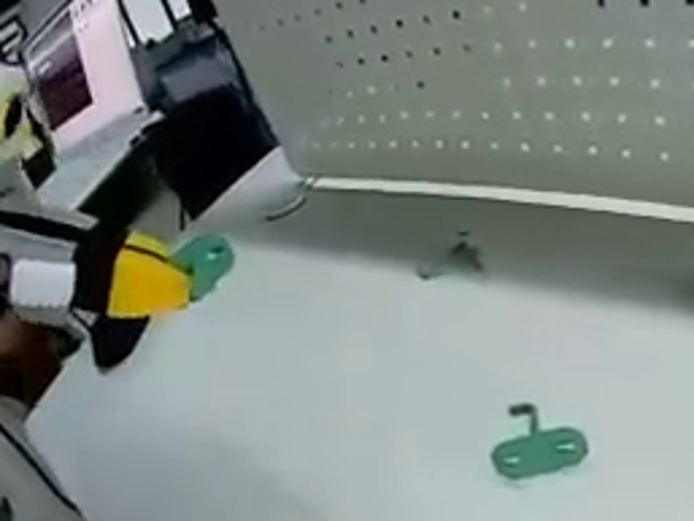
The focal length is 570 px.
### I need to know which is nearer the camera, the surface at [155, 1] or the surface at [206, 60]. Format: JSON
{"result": "surface at [206, 60]"}

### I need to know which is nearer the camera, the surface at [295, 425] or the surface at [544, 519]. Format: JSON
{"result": "surface at [544, 519]"}

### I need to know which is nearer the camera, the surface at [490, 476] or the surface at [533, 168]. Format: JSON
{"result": "surface at [490, 476]"}

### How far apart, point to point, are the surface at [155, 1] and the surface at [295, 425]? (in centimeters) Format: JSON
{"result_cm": 544.0}

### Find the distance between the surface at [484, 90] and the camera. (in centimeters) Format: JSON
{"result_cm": 37.6}

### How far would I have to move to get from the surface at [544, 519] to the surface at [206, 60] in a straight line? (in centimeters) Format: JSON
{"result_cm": 292.1}

